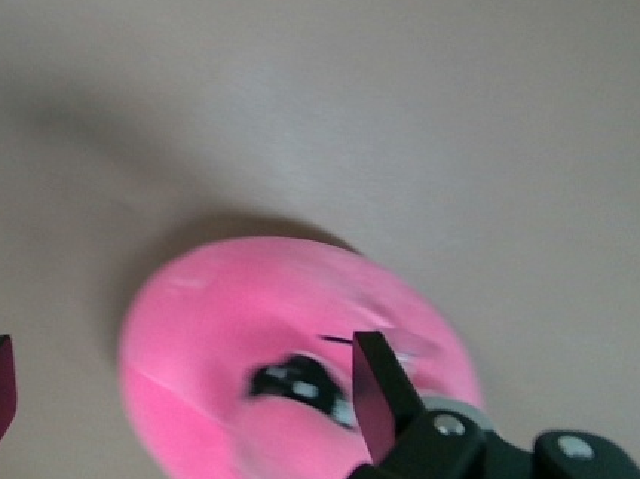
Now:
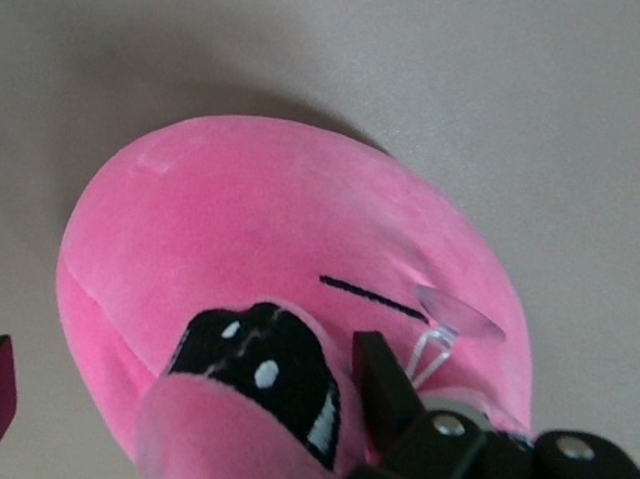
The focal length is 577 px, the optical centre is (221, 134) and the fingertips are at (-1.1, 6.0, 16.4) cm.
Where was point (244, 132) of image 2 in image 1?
[245, 249]
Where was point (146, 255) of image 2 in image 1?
[200, 346]
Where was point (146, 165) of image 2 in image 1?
[181, 284]
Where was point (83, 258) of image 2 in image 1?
[150, 360]
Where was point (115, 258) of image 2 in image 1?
[177, 354]
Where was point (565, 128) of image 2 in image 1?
[469, 211]
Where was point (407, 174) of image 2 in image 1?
[362, 260]
